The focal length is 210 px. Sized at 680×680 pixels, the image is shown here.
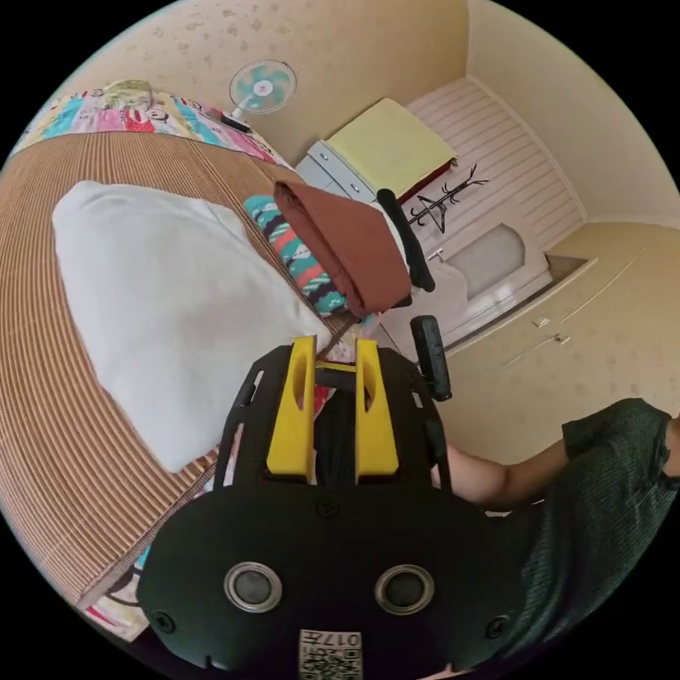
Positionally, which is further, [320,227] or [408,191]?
[408,191]

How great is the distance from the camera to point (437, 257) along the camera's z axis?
7.142 feet

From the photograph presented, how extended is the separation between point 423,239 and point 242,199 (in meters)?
2.20

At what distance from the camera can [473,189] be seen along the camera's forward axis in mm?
1726

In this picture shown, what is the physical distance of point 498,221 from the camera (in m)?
1.78

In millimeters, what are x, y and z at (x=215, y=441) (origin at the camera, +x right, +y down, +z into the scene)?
(-123, 100, 172)

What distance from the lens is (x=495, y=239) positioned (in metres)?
1.88

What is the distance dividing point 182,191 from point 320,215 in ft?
0.97

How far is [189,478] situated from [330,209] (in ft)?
1.63

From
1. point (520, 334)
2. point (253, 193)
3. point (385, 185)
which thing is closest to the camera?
point (253, 193)

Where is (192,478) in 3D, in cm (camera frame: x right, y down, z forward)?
(-13.4, 12.5, 13.8)

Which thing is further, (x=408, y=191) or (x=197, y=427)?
(x=408, y=191)

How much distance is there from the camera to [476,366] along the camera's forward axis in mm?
1264

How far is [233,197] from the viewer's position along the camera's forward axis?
1.336ft

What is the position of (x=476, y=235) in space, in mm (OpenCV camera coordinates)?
(1545, -1184, 1938)

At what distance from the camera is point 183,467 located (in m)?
0.14

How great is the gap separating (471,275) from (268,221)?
2486 mm

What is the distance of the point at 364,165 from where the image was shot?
168.0 cm

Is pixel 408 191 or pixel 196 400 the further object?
pixel 408 191

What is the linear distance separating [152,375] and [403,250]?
66.1 cm

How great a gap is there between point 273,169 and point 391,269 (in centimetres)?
75.4

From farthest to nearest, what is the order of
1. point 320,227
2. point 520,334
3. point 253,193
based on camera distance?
point 520,334
point 253,193
point 320,227

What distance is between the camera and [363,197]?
170.2 centimetres
